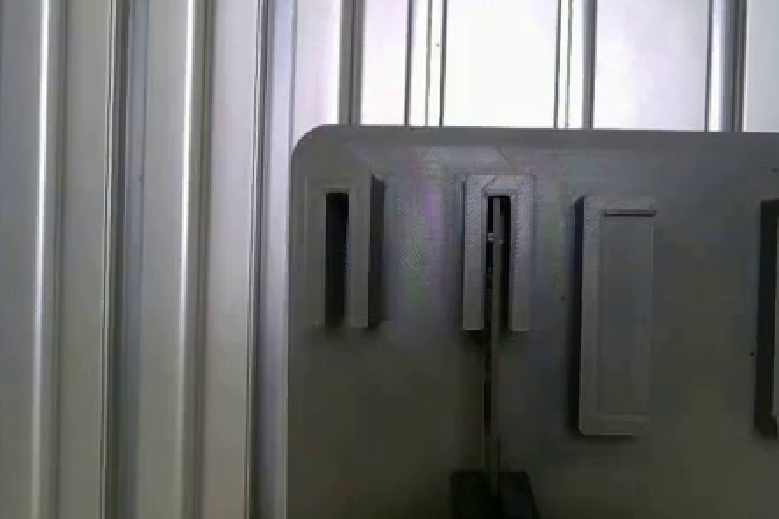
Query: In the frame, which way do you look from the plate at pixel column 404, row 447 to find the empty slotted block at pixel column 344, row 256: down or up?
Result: up
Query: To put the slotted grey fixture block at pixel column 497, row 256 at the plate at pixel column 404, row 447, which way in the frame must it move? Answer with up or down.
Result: down
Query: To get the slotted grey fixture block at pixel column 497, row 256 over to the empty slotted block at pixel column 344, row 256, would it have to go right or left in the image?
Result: left
